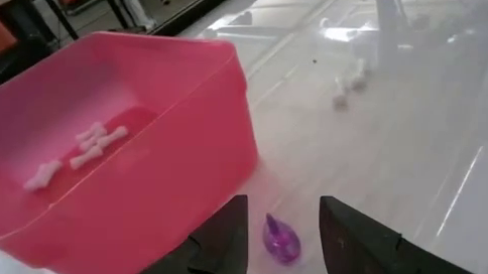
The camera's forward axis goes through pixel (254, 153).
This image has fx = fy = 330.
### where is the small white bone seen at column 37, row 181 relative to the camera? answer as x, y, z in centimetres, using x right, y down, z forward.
(-15.9, 2.1, 23.7)

